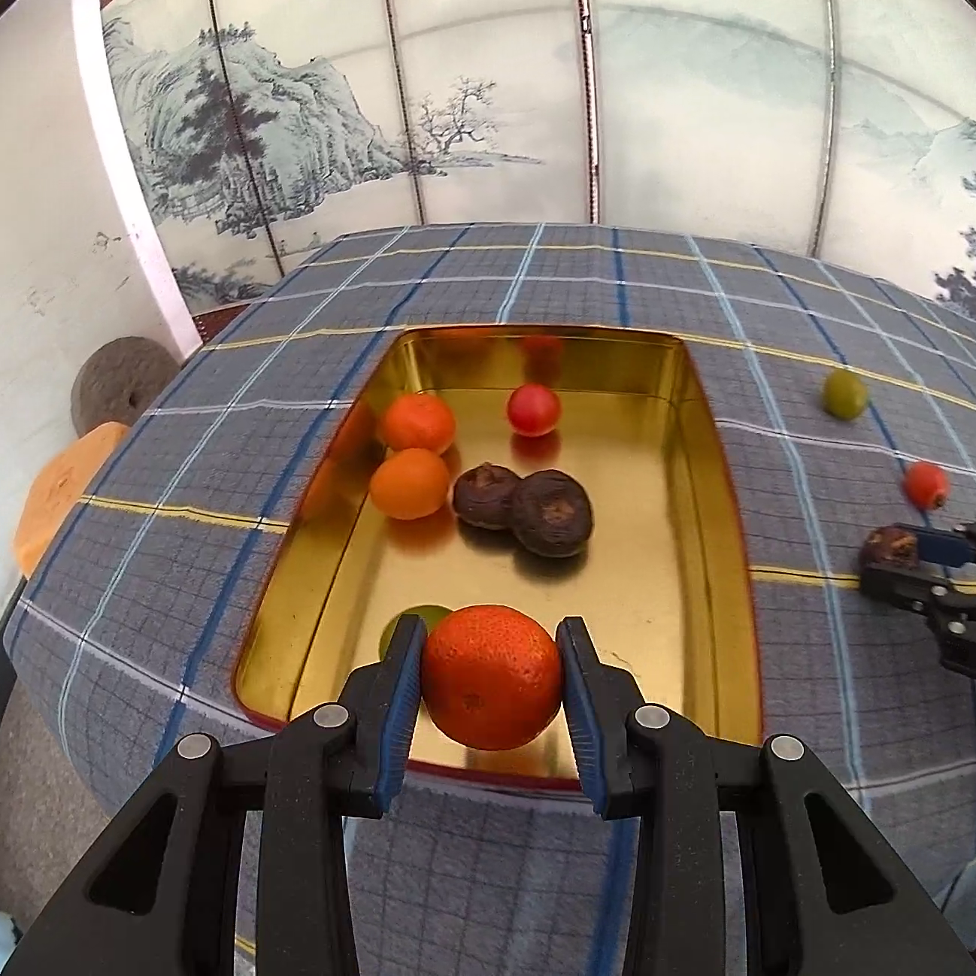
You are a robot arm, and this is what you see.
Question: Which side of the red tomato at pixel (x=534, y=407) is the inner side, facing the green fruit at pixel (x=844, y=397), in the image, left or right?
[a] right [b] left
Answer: a

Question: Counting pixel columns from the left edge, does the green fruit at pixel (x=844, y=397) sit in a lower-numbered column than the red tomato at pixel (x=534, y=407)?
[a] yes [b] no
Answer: b

